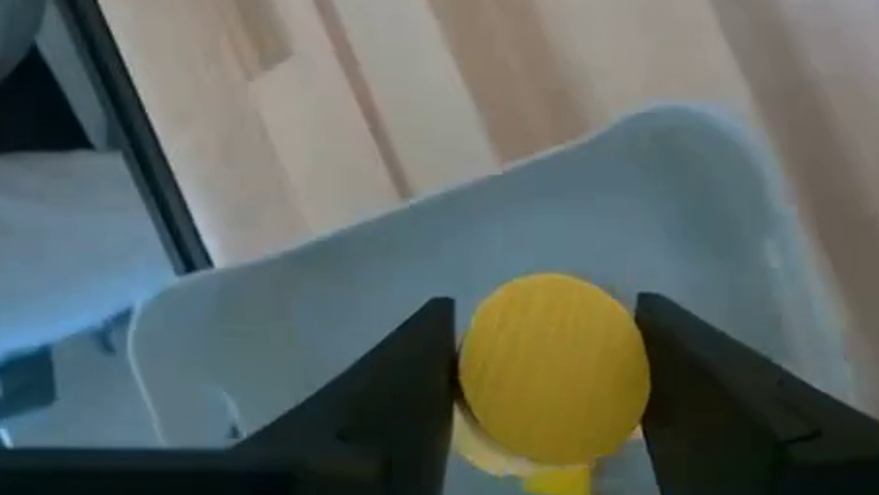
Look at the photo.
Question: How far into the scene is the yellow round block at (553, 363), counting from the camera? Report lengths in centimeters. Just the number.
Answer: 9.0

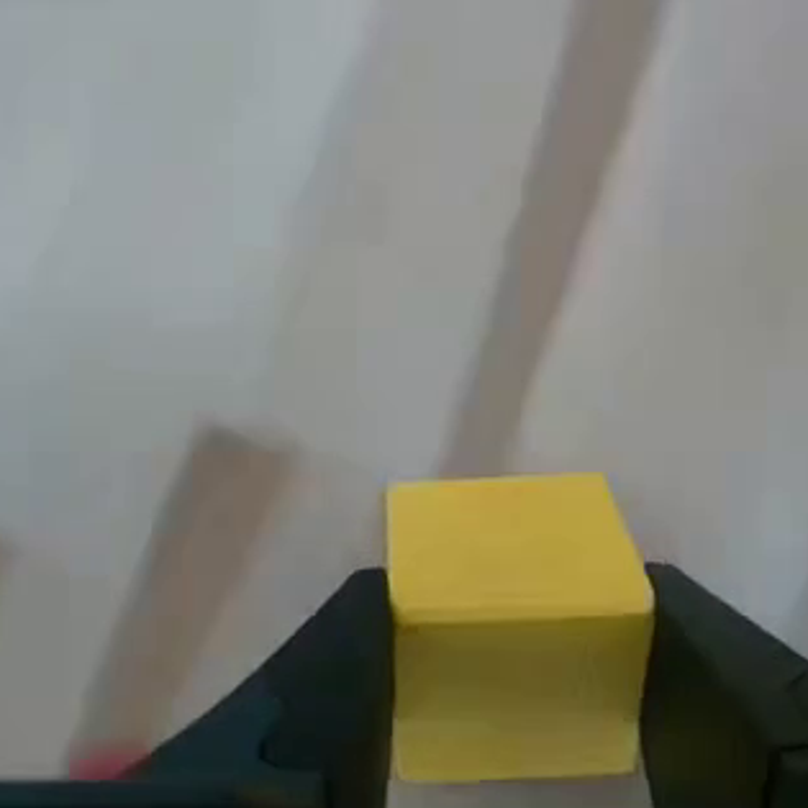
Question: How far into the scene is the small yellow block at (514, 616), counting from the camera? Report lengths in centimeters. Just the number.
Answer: 8.8

